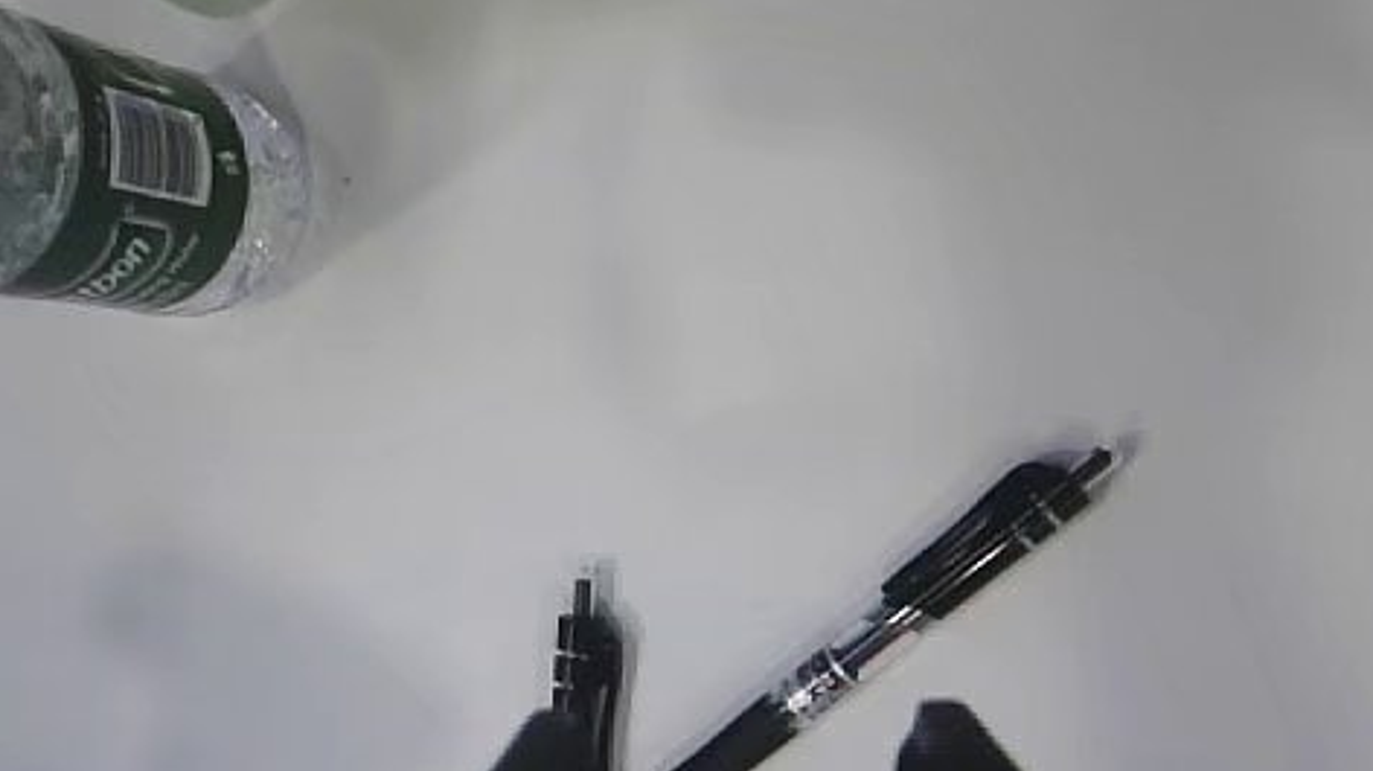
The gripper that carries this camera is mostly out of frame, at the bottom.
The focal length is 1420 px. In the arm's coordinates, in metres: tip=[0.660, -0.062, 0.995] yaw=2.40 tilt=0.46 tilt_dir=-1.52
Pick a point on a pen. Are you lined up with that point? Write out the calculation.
Pen: at (1042, 496)
Where the gripper would land: (1021, 473)
Gap right in the picture ≈ 0.004 m
Gap up in the picture ≈ -0.004 m
Picture right, in the arm's axes = (cos(yaw), sin(yaw)) = (cos(2.40), sin(2.40)) = (-0.737, 0.675)
Picture up, in the arm's axes = (-sin(yaw), cos(yaw)) = (-0.675, -0.737)
Move = gap right × picture right + gap up × picture up = 0.004 × (-0.737, 0.675) + (-0.004) × (-0.675, -0.737) = (0.000, 0.006) m
Goal = tip + move = (0.660, -0.062) + (0.000, 0.006) = (0.660, -0.056) m
Distance to move = √(0.000² + 0.006²) = 0.006 m
Lined up (within 0.02 m)? 0.006 < 0.02, so yes
